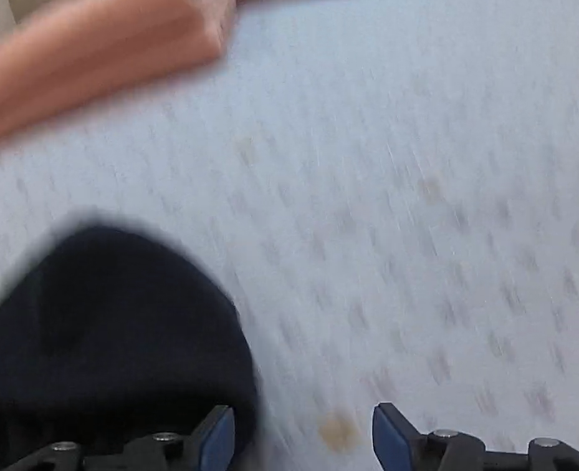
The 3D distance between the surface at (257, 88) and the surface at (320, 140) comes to 20 cm.
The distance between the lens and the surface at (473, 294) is 28 cm.
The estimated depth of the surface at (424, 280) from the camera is 30 cm.
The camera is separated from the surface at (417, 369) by 25 cm.
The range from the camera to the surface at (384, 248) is 33 cm.
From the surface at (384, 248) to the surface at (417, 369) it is 10 cm.
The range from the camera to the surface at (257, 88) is 63 cm.
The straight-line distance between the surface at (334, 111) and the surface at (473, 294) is 30 cm.
